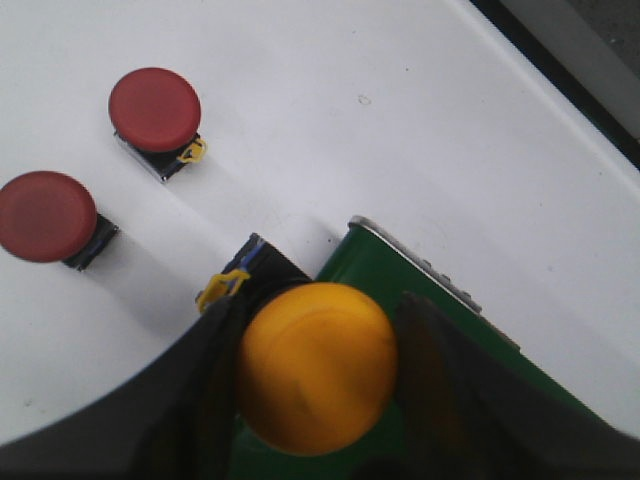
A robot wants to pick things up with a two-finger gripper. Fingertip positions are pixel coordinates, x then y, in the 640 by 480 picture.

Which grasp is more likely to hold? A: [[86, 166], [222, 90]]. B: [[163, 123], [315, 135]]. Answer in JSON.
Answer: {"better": "A", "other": "finger_hits_object"}

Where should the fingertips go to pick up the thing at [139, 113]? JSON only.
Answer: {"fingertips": [[91, 130], [219, 124]]}

